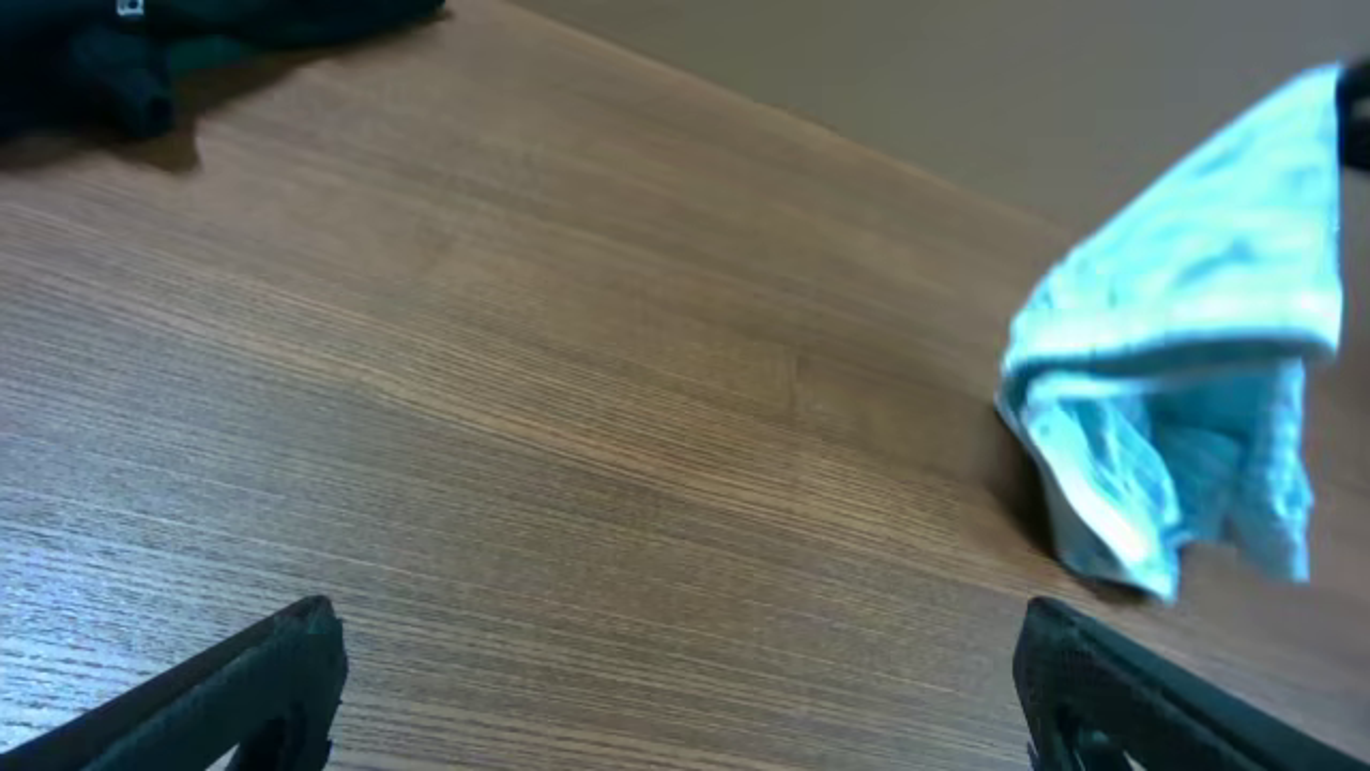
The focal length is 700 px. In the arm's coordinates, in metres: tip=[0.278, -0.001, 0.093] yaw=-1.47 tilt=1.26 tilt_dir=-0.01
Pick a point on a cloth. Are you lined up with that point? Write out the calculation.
Cloth: pixel (1171, 328)
Going straight down, the gripper lands: below the picture
Error right in the picture ≈ 0.172 m
Error up in the picture ≈ 0.134 m
Picture right, in the arm's axes = (cos(yaw), sin(yaw)) = (cos(-1.47), sin(-1.47)) = (0.101, -0.995)
Picture up, in the arm's axes = (-sin(yaw), cos(yaw)) = (0.995, 0.101)
Move = error right * picture right + error up * picture up = 0.172 * (0.101, -0.995) + 0.134 * (0.995, 0.101) = (0.151, -0.158) m
Target = tip + move = (0.278, -0.001) + (0.151, -0.158) = (0.429, -0.159) m
Distance to move = sqrt(0.151^2 + (-0.158)^2) = 0.219 m
Lined up (within 0.02 m)? 0.219 >= 0.02, so no
